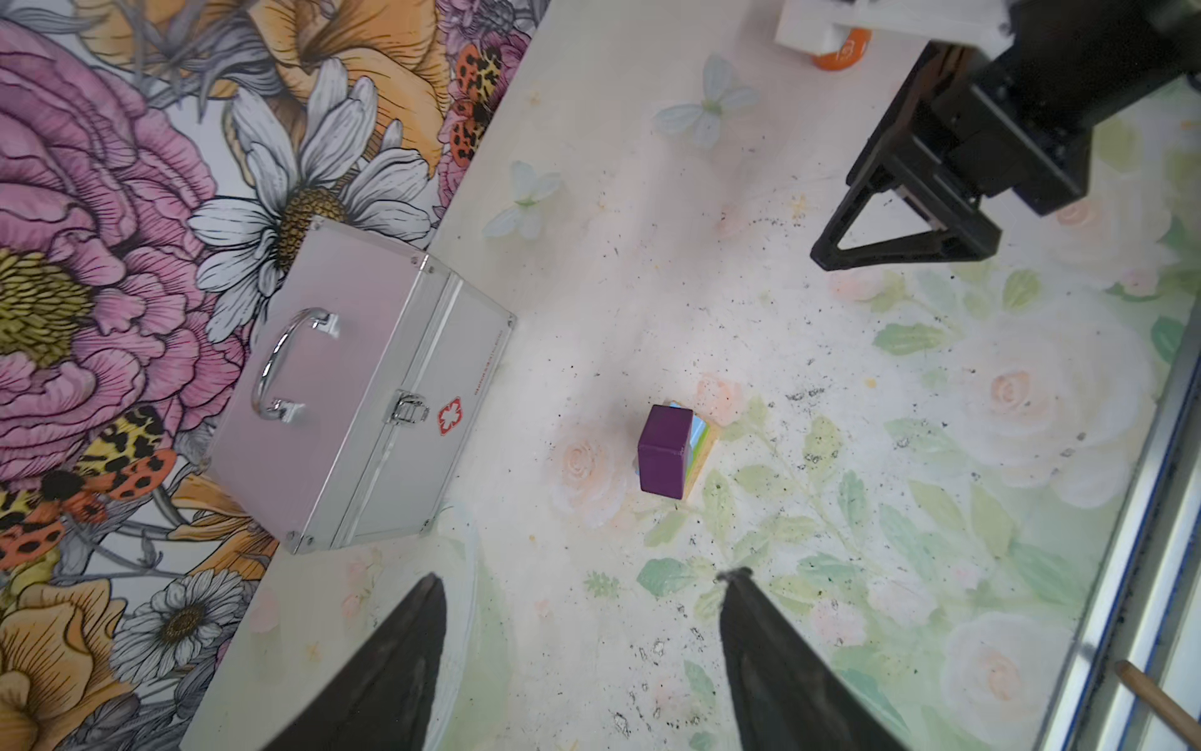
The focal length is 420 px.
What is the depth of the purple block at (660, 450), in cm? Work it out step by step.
True span ≈ 3.4 cm
Endpoints: (638, 448), (687, 454)
Span in the image = √((687 − 638)² + (454 − 448)²) = 49 px
Distance from the camera = focal length × true span / span in the image = 420 × 3.4 / 49 = 29.1 cm
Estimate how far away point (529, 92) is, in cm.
57.7
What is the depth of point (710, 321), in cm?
42.6
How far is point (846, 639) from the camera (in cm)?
33.5
